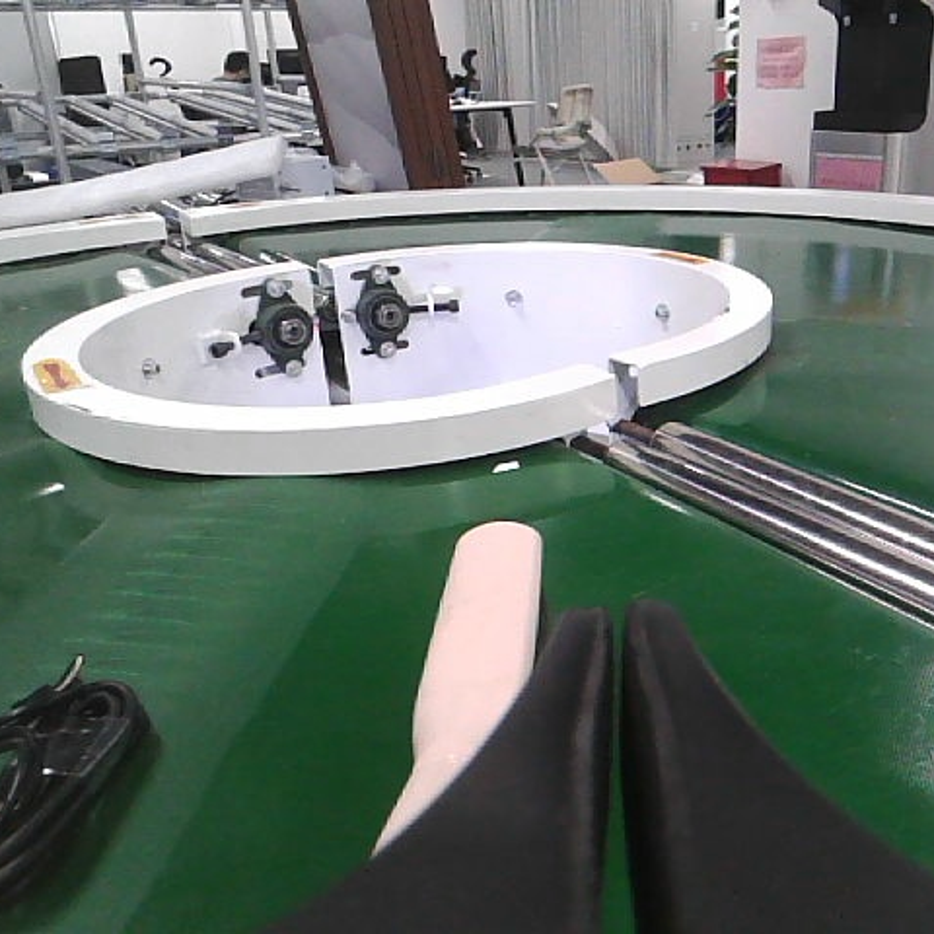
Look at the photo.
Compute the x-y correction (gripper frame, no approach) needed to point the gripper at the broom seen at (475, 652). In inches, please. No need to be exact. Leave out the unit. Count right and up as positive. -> -2, -5
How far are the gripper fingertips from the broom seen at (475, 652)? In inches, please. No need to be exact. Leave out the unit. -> 9
